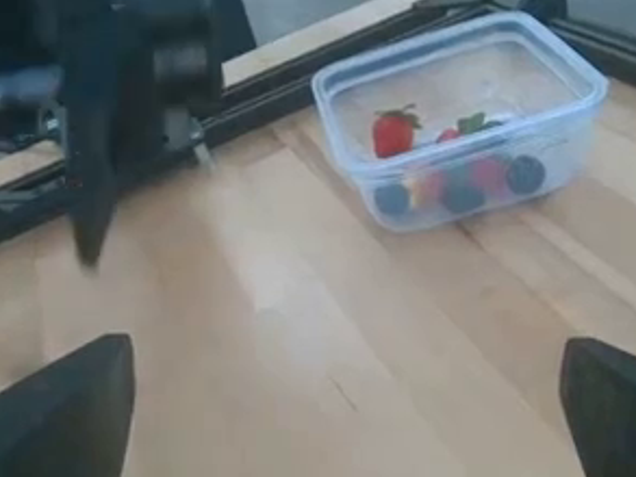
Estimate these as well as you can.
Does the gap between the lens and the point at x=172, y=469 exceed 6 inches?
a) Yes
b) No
a
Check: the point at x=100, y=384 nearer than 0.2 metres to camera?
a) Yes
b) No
a
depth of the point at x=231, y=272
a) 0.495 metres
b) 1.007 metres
a
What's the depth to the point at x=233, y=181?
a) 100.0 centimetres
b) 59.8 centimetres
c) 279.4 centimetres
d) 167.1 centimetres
b
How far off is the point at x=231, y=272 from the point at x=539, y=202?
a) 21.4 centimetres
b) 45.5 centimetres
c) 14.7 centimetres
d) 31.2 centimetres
a
